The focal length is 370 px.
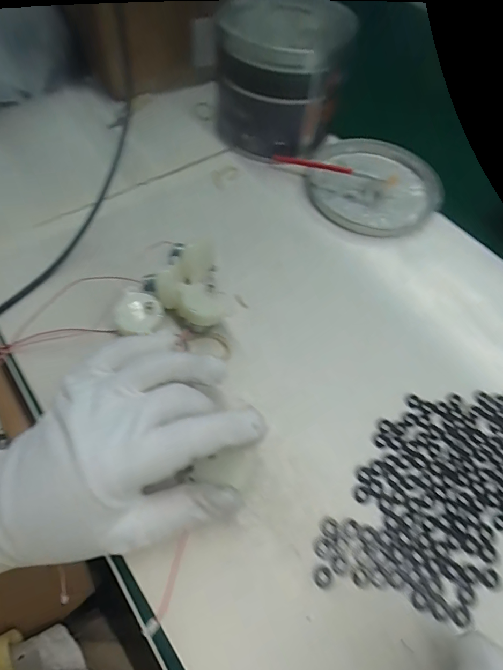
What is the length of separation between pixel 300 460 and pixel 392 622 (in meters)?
0.093

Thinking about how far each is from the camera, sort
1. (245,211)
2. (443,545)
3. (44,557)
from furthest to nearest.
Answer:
(245,211)
(443,545)
(44,557)

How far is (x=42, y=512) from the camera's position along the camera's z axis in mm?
173

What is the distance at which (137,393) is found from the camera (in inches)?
7.88

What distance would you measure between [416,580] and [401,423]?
0.297ft

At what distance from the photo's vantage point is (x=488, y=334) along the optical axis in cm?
30.1

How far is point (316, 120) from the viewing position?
358 millimetres

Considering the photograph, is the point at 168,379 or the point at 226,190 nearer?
the point at 168,379

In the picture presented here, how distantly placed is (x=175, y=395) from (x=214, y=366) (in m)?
0.036

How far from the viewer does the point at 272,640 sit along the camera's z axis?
19.2cm

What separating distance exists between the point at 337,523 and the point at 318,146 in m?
0.355

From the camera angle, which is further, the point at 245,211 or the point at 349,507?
the point at 245,211

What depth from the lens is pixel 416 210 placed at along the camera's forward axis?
361mm

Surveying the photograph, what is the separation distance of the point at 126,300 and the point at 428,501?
0.236 meters

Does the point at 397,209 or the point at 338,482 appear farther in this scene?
the point at 397,209

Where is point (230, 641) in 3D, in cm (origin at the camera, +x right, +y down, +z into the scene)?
(-1.1, 15.8, 19.1)

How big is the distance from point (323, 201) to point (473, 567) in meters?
0.307

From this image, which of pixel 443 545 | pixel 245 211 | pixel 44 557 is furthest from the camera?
pixel 245 211

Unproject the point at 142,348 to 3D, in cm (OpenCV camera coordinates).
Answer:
(-6.3, 0.8, 21.7)

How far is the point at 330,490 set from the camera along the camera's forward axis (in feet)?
0.753

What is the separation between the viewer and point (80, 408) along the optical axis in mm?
191

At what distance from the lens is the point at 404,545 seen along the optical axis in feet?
0.715

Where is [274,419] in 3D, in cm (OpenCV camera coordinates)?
(1.5, 5.6, 24.6)
